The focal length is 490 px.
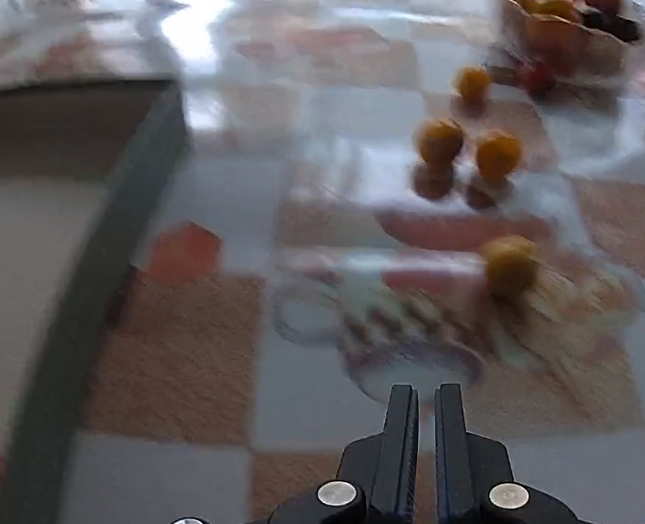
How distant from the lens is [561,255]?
181 mm

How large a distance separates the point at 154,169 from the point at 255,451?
11.3 centimetres

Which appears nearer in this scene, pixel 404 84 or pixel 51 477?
pixel 51 477

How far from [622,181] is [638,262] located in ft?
0.18

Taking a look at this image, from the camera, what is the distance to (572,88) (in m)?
0.26

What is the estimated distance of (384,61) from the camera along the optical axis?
0.27 meters

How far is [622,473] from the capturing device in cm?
12.4

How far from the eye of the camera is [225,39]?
0.29 m

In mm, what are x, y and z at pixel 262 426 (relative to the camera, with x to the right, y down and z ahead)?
(-20, 49, 142)

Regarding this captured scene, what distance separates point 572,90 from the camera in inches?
10.41

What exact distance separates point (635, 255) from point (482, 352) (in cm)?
9.2

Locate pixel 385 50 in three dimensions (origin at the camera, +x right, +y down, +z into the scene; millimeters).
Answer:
(35, -132, 283)

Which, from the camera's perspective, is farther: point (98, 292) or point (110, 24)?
point (110, 24)

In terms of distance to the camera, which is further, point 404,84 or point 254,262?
point 404,84

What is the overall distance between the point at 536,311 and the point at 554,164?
9.2 cm

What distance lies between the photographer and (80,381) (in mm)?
140

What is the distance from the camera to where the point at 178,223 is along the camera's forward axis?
0.19m

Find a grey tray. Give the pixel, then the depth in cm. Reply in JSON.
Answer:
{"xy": [57, 335], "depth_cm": 12.5}
